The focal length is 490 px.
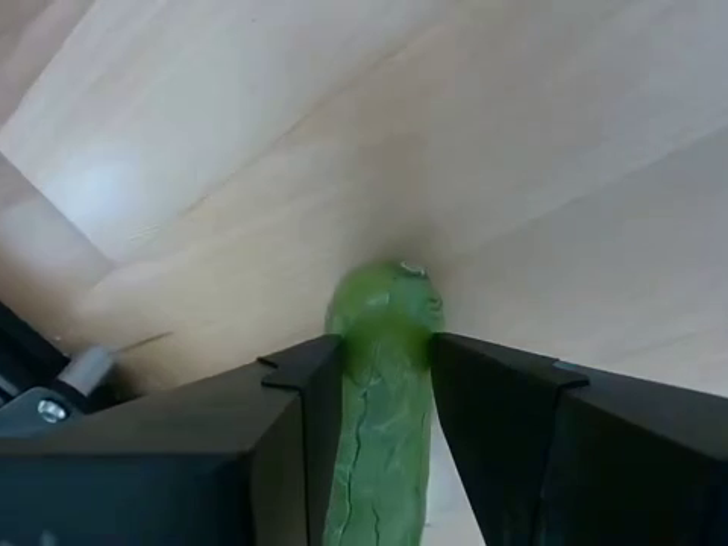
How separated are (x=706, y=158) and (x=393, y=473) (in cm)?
9.2

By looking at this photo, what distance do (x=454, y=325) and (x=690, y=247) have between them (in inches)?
2.23

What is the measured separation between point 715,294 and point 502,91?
68 mm

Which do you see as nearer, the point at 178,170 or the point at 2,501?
the point at 2,501

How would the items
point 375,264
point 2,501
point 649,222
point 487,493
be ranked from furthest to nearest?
1. point 375,264
2. point 649,222
3. point 487,493
4. point 2,501

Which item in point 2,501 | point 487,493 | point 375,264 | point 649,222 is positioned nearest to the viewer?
point 2,501

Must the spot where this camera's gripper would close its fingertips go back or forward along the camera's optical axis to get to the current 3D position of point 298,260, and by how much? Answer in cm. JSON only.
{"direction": "forward", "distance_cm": 2.4}

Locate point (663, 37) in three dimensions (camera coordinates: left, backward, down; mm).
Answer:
(-51, -87, -41)

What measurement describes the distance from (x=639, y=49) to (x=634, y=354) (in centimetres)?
7.5

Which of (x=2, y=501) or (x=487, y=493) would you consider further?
(x=487, y=493)

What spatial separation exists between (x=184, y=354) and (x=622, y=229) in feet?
0.459

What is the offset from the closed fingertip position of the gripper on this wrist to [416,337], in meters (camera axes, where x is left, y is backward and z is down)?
(-0.008, -0.004, -0.005)

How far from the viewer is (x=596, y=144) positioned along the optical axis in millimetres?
100

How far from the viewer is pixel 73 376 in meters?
0.156

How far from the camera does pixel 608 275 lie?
11.7cm

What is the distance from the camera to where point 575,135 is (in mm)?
100

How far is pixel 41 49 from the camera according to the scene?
112 millimetres

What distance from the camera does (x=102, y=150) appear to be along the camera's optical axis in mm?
126

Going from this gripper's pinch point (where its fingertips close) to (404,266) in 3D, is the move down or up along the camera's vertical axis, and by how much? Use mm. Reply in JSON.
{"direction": "up", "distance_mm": 22}

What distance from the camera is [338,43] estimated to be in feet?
0.322

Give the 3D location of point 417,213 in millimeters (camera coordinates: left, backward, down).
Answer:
(-12, -117, -14)

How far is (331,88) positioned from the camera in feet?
0.341

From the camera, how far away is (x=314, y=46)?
10.0 centimetres

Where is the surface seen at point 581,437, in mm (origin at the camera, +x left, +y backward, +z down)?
(-25, -58, 19)

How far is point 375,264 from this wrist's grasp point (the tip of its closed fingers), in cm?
2.9

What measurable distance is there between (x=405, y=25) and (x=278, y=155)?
0.134ft

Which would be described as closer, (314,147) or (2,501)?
(2,501)
